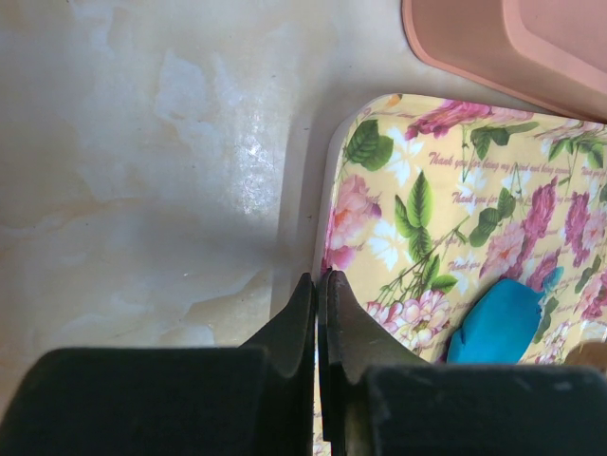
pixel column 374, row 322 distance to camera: 96 millimeters
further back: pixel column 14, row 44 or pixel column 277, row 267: pixel column 277, row 267
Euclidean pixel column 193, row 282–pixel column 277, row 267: 30 millimeters
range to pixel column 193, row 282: 134 millimeters
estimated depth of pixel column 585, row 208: 256 millimeters
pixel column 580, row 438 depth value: 29 millimeters
